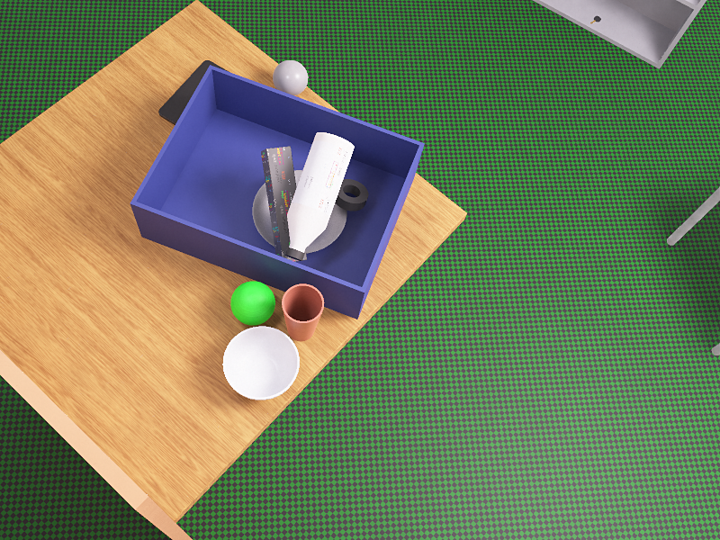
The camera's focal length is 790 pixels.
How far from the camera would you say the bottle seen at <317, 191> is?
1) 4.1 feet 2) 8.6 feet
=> 1
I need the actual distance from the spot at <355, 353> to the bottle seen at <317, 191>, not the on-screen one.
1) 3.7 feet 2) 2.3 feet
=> 1
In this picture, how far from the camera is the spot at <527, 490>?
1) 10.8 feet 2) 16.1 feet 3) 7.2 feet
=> 3
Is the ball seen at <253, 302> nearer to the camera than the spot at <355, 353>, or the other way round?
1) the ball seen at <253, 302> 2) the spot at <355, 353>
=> 1
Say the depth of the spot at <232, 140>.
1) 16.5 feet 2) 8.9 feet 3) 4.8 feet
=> 3
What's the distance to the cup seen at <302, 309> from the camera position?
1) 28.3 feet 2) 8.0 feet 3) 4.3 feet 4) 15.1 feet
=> 3
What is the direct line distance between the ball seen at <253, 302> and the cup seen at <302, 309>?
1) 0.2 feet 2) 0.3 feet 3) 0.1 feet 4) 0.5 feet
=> 2
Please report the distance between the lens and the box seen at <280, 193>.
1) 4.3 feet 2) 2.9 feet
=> 1
